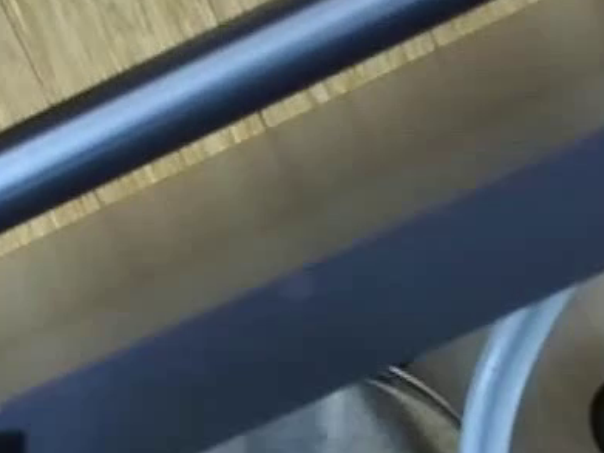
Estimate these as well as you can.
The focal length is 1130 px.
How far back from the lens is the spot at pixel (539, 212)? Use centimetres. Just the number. 16.4
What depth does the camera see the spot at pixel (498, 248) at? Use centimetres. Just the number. 16.4
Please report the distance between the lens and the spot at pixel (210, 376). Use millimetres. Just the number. 161
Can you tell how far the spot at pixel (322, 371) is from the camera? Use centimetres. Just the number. 16.4
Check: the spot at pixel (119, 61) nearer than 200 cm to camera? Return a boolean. true
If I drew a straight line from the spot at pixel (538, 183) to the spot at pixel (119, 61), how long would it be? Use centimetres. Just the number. 69.9
